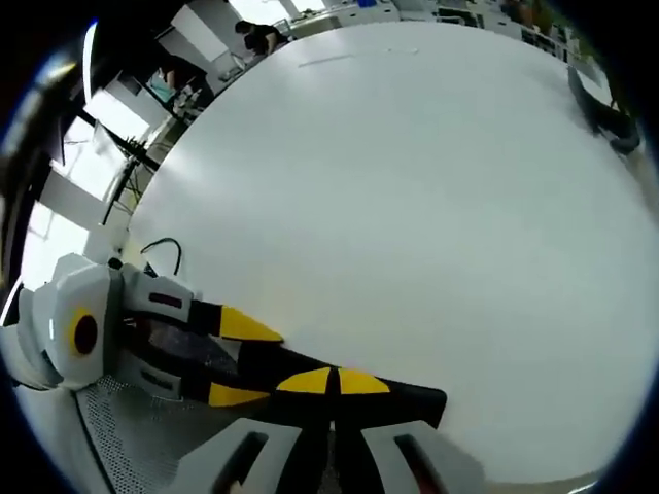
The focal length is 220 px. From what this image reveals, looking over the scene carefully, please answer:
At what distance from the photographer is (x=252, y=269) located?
0.626 ft

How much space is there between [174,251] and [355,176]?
10.92 inches

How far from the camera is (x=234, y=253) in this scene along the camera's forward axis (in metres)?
0.21

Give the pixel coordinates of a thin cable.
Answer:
(179, 248)

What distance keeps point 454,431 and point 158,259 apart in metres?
0.44

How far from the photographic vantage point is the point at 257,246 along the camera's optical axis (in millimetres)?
197

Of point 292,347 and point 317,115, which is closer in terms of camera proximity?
point 292,347

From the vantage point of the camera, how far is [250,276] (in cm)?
18.9

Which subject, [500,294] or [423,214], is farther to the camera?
[423,214]

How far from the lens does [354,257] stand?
158mm

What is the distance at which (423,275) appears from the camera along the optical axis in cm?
13.6

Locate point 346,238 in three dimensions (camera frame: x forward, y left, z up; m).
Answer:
(0.166, -0.012, 0.020)

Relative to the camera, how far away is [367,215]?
166 millimetres

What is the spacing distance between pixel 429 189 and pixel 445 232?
39 mm

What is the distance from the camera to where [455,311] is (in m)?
0.12

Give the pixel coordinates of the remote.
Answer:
(412, 397)

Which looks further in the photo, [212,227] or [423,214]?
[212,227]

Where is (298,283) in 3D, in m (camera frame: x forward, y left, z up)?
(0.168, 0.026, -0.015)

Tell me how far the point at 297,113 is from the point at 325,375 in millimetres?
329
